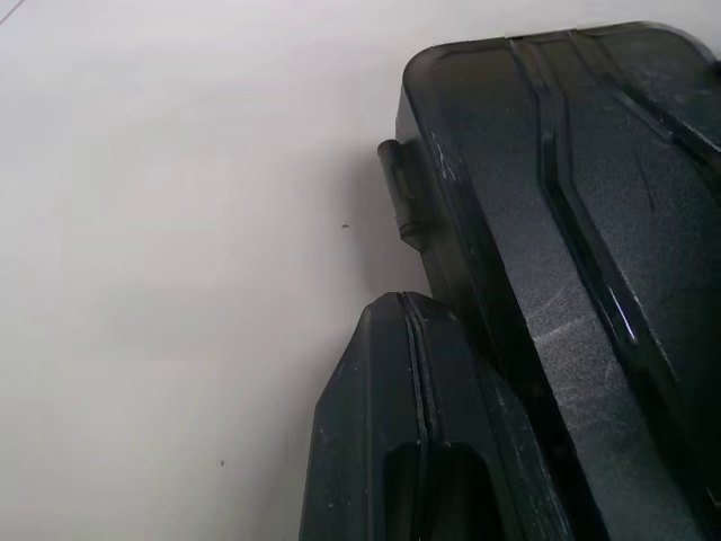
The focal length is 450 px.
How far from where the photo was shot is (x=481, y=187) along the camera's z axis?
8.6 cm

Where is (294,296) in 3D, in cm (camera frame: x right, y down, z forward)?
(-1.6, 0.6, 10.5)

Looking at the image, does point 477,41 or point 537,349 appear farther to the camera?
point 477,41

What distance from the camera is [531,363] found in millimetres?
70

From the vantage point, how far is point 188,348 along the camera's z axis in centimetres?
9.8

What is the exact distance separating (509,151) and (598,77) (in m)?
0.033

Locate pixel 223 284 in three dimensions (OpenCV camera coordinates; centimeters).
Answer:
(-3.3, 0.3, 10.6)

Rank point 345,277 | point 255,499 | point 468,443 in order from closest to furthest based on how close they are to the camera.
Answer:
point 468,443
point 255,499
point 345,277

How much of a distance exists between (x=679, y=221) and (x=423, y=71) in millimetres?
63

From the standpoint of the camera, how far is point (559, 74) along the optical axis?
0.100 metres

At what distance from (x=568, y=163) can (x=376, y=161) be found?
5.2 centimetres

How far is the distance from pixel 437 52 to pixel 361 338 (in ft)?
0.251

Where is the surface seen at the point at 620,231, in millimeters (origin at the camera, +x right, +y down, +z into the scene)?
(48, -8, 81)

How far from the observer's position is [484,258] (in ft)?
0.260

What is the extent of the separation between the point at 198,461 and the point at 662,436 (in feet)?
0.262

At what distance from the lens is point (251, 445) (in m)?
0.087

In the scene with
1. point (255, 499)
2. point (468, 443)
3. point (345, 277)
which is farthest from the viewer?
point (345, 277)

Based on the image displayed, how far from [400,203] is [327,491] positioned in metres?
0.063

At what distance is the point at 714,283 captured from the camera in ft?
0.232

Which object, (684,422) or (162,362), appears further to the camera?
(162,362)

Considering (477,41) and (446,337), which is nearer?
(446,337)

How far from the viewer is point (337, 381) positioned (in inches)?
2.56

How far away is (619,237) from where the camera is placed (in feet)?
0.265
